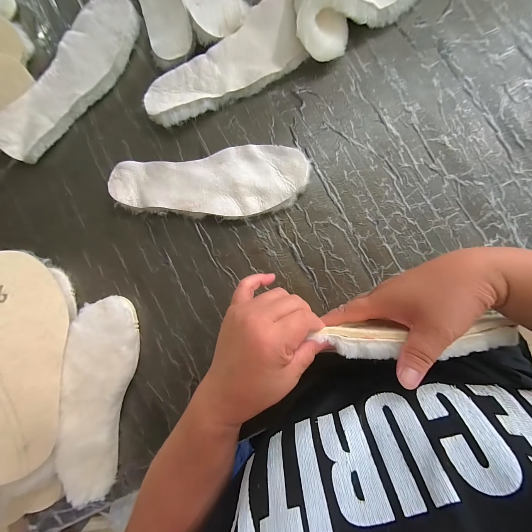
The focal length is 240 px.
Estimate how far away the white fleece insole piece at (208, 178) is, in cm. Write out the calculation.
Endpoints: (110, 196), (310, 169)
Actual span ≈ 27.8 cm
Apparent span = √((310 − 110)² + (196 − 169)²) = 202 px
Depth = focal length × actual span / apparent span = 240 × 27.8 / 202 = 33.0 cm
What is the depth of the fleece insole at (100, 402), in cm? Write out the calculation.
Endpoints: (114, 295), (74, 507)
Actual span ≈ 30.0 cm
Apparent span = √((114 − 74)² + (507 − 295)²) = 216 px
Depth = focal length × actual span / apparent span = 240 × 30.0 / 216 = 33.3 cm
